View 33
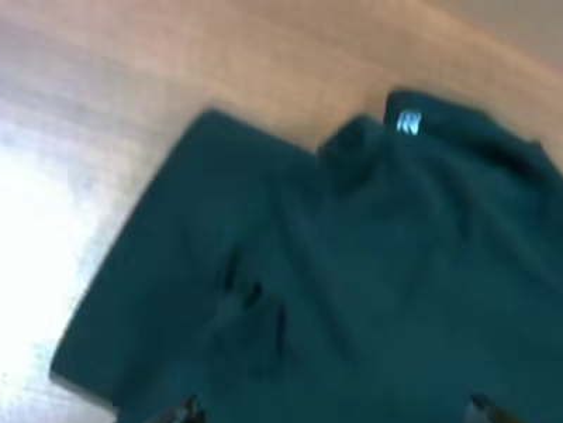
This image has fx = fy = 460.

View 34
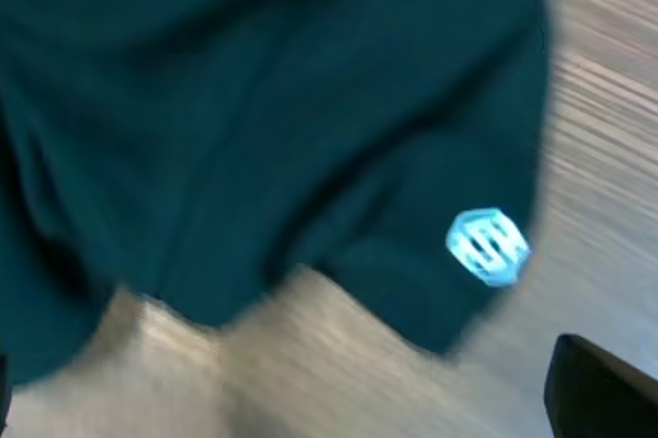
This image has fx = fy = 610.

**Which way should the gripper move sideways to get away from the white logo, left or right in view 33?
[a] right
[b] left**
b

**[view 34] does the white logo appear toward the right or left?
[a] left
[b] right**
b

